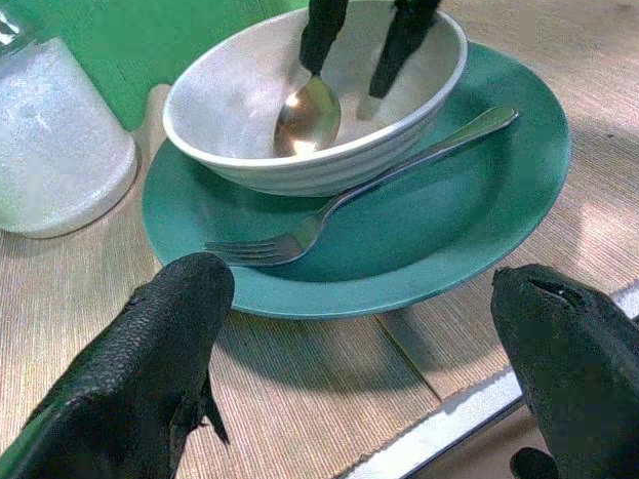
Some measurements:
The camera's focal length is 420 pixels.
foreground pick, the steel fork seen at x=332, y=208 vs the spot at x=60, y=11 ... the steel fork seen at x=332, y=208
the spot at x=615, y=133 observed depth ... 21.0cm
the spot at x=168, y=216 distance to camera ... 21.7cm
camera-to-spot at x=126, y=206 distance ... 27.8cm
